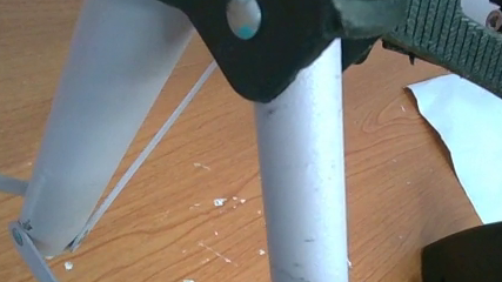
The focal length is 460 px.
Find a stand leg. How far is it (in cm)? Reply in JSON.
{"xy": [299, 127], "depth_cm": 6.3}
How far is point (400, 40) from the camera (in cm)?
8.1
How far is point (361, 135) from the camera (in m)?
0.40
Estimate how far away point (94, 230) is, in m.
0.23
